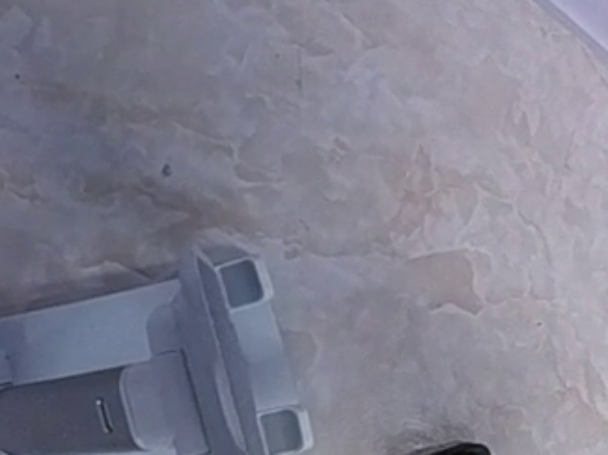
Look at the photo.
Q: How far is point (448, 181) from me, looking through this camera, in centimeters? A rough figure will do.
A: about 31 centimeters
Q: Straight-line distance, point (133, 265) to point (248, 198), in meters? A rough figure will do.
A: about 0.05 meters
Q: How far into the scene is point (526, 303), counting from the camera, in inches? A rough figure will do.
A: about 12 inches
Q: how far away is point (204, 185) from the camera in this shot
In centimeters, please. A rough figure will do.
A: about 25 centimeters
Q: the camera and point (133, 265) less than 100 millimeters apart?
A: no
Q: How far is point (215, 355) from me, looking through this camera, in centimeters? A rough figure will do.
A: about 14 centimeters
